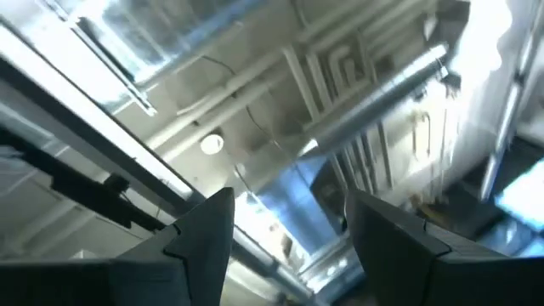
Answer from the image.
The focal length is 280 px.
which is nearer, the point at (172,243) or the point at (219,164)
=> The point at (172,243).
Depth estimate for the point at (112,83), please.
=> 1.10 m.
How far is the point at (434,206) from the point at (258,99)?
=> 2.24 m.
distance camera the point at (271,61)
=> 1.38 m.
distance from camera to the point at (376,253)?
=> 0.08 m.
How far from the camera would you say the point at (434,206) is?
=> 2.70 m.
